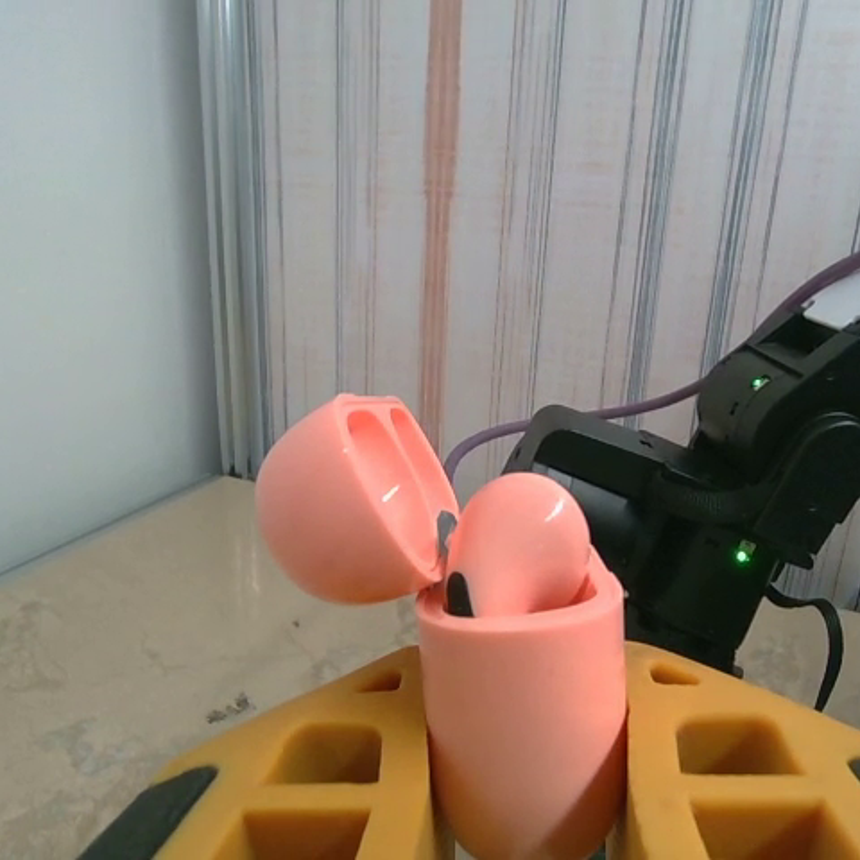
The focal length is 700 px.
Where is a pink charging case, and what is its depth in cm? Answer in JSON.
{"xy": [524, 679], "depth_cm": 6.3}
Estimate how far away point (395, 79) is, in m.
0.710
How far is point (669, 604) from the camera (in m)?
0.295
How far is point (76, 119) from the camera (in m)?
0.666
